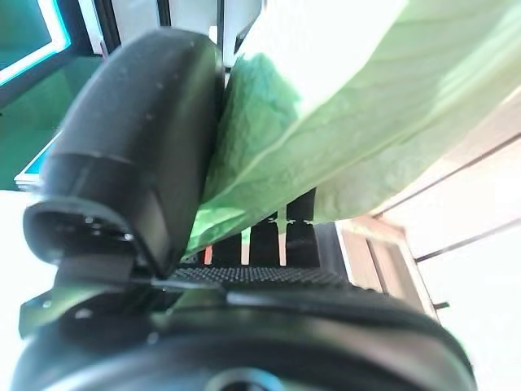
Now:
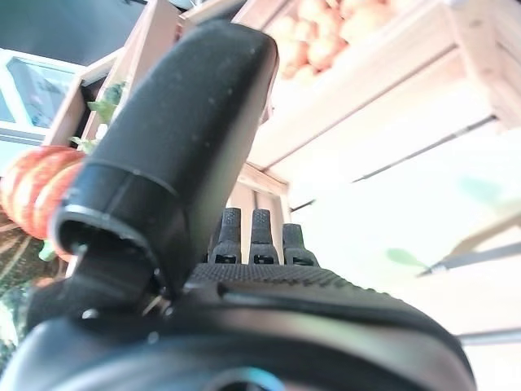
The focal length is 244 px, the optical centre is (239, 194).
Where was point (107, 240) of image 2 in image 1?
on the gripper
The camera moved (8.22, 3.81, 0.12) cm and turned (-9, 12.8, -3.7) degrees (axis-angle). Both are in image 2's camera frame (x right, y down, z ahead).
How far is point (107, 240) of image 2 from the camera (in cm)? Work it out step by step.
In image 1: it moves with the camera, so can't triangulate
Estimated depth ≈ 5.4 cm
